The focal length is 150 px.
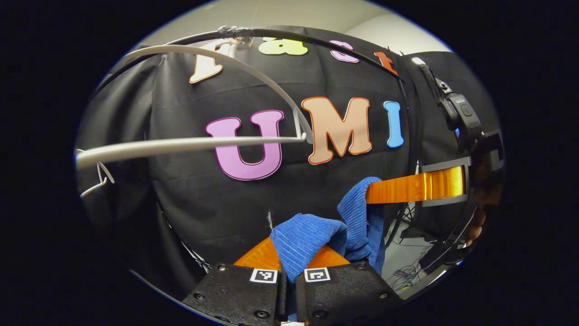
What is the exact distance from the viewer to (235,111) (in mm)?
495

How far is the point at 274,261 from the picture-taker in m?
0.08

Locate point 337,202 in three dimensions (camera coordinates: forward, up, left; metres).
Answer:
(0.651, -0.199, -0.233)

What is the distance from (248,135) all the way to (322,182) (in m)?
0.38

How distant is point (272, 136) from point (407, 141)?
27.29 inches

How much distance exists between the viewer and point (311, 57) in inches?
18.79

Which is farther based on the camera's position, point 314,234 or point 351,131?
point 351,131

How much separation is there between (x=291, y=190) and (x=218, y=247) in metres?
0.50

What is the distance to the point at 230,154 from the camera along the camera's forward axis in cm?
52.4

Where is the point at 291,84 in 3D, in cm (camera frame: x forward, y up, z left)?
(49.2, 36.7, -0.7)

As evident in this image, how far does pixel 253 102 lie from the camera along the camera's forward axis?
1.627ft

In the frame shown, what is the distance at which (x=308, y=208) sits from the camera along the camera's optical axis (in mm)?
620

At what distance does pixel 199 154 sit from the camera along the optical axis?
489 mm

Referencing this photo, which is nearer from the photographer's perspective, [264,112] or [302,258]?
[302,258]

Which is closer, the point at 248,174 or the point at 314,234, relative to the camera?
the point at 314,234

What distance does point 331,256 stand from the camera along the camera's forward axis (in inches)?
3.28

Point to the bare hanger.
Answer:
[190,144]

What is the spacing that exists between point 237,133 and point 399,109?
0.81 meters
